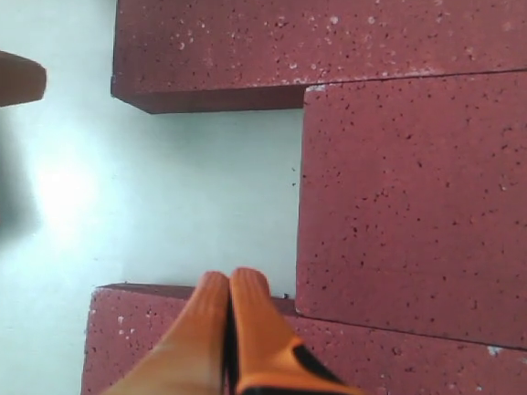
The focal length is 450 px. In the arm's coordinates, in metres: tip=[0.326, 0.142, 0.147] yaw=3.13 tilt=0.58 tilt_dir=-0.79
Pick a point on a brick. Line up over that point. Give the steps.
Brick: at (201, 47)
Where the gripper would land: (322, 258)
Error right in the image ≈ -0.078 m
Error up in the image ≈ 0.119 m
Image right, in the arm's axes = (cos(yaw), sin(yaw)) = (cos(3.13), sin(3.13)) = (-1.000, 0.012)
Image up, in the arm's axes = (-sin(yaw), cos(yaw)) = (-0.012, -1.000)
Move = error right × image right + error up × image up = -0.078 × (-1.000, 0.012) + 0.119 × (-0.012, -1.000) = (0.077, -0.120) m
Target = tip + move = (0.326, 0.142) + (0.077, -0.120) = (0.403, 0.022) m
Length of the move = √(0.077² + (-0.120)²) = 0.143 m
Lined up already (within 0.02 m)? 0.143 ≥ 0.02, so no
